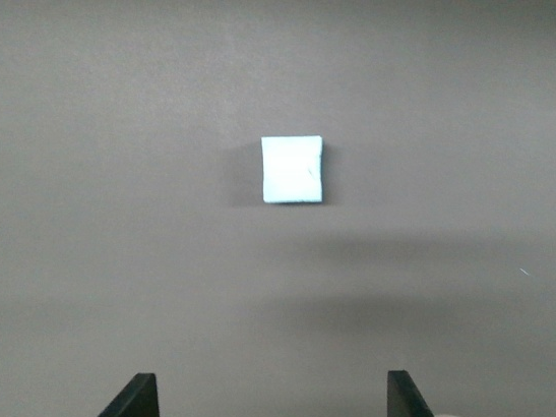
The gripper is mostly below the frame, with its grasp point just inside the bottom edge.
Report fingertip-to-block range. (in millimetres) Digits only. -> 264
